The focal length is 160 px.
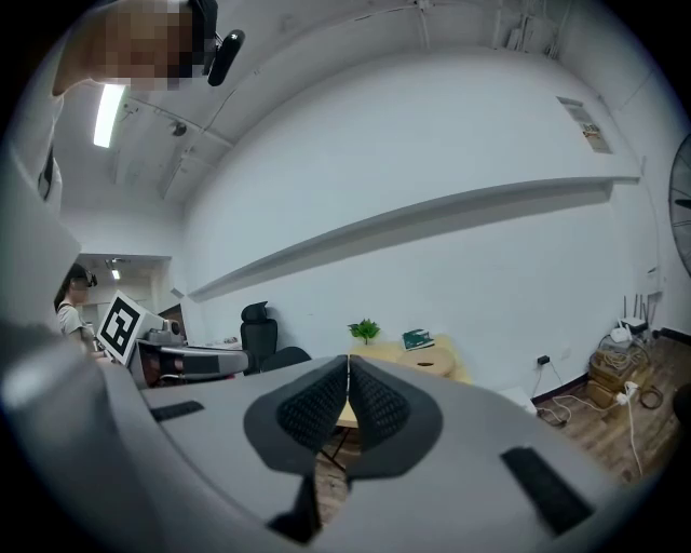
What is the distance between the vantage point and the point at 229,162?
152.0 cm

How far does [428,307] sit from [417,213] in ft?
1.886

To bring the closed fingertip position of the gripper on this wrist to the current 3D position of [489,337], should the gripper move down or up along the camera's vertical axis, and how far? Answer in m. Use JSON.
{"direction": "down", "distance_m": 0.315}

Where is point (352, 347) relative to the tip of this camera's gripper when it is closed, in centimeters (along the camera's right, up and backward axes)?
(3.7, -43.5, -97.0)

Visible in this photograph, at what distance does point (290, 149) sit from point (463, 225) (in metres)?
1.412

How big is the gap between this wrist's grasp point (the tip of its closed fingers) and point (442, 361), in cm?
58.4

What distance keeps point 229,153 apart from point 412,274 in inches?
101.58

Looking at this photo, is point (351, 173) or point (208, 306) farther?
point (208, 306)

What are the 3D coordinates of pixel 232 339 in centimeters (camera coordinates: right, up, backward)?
(-134.1, -73.3, -160.1)

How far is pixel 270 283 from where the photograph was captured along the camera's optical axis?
1.385 m

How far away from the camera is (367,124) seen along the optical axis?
34.45 inches

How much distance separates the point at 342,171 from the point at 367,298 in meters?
0.844

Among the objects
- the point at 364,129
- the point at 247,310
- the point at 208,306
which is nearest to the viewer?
the point at 364,129

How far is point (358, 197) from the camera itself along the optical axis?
903mm

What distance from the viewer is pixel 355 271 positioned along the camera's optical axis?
3.558 feet

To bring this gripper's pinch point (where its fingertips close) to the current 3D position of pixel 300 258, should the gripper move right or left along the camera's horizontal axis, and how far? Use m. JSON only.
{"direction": "left", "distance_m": 0.366}

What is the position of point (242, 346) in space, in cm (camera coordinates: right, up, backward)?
(-97.2, -64.0, -128.5)

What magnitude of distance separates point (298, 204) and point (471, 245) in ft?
3.760

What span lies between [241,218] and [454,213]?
1.725 meters

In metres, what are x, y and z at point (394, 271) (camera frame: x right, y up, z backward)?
(0.288, 0.031, -0.992)

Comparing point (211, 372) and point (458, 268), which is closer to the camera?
point (211, 372)

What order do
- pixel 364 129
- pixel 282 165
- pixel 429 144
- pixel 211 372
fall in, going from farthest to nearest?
pixel 282 165, pixel 364 129, pixel 429 144, pixel 211 372

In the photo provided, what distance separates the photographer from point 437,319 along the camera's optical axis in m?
0.895

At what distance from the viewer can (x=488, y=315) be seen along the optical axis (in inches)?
30.69

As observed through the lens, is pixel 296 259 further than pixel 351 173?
Yes

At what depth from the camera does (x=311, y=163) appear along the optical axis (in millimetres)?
1035

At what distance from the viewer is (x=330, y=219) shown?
0.970 meters
